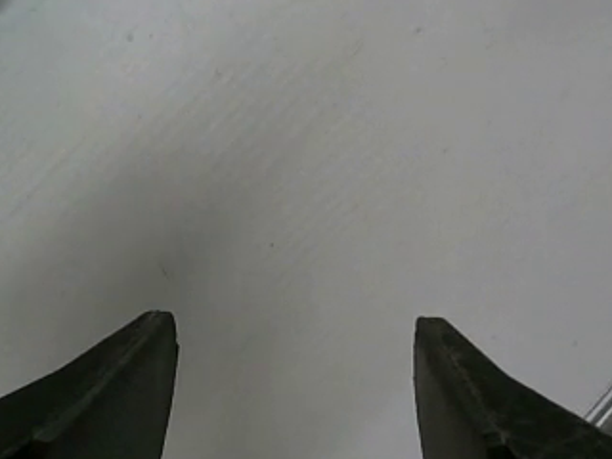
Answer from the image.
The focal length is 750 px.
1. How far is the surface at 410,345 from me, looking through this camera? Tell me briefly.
Approximately 12.1 inches.
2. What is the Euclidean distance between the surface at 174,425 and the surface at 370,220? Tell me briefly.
I'd say 4.2 inches.
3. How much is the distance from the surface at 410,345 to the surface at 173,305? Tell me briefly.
About 4.0 inches.
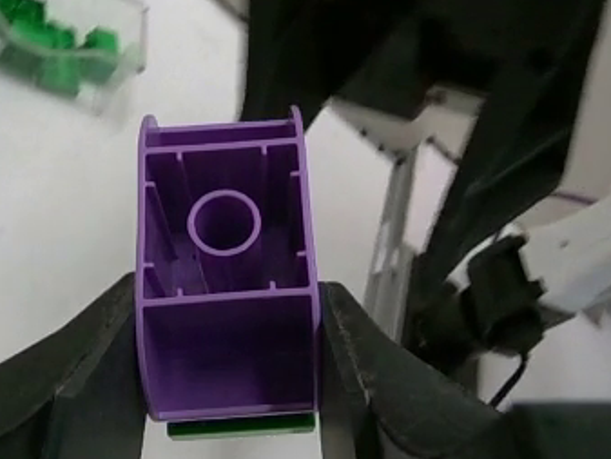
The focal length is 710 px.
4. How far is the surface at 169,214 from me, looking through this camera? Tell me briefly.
Approximately 6.0 inches.
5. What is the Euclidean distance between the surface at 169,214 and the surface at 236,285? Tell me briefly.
I'd say 0.9 inches.
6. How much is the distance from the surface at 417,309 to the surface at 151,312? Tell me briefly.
About 23.5 inches.
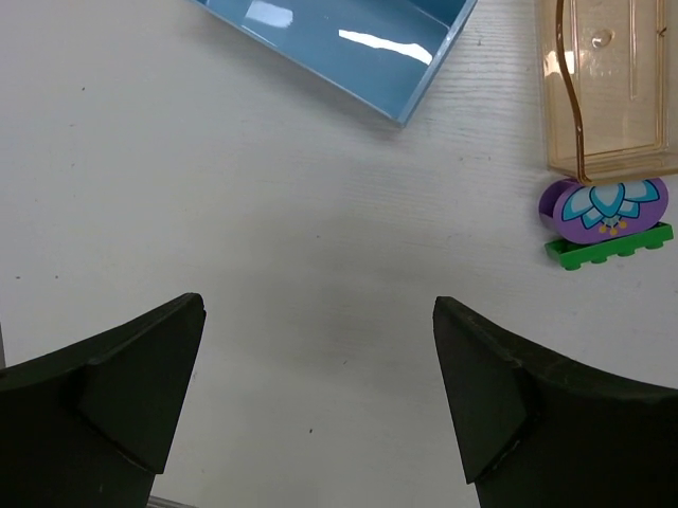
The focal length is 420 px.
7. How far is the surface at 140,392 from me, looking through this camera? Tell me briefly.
Approximately 4.1 inches.
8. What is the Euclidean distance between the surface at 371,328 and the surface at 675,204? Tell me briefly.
I'd say 8.8 inches.
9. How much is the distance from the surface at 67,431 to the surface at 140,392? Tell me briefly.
About 1.1 inches.
